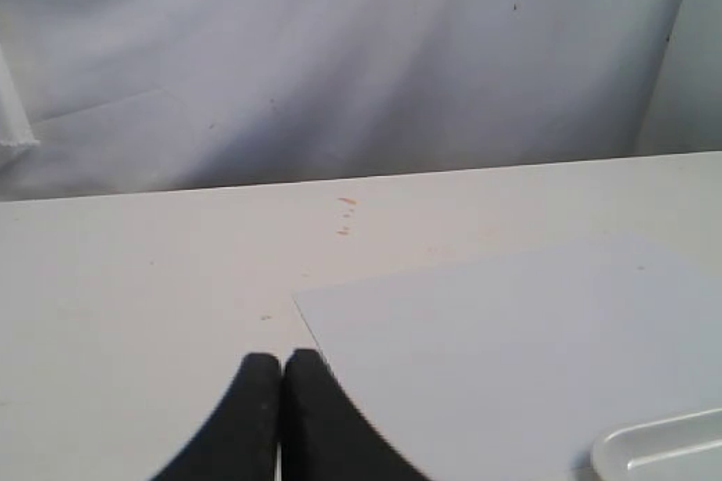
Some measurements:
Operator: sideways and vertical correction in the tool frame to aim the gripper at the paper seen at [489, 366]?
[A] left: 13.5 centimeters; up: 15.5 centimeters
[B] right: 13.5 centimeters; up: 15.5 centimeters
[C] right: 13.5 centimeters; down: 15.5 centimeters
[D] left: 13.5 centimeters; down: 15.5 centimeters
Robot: C
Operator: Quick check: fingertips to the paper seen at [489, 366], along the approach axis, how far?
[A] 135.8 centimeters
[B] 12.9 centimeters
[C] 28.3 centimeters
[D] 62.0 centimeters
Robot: C
